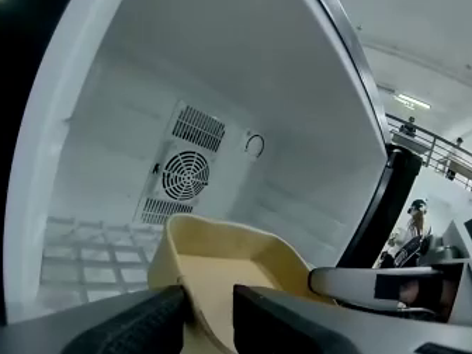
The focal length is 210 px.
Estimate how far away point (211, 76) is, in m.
0.255
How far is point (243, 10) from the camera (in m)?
0.110
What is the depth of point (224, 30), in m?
0.141
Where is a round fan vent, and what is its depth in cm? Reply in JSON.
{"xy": [184, 177], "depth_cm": 31.9}
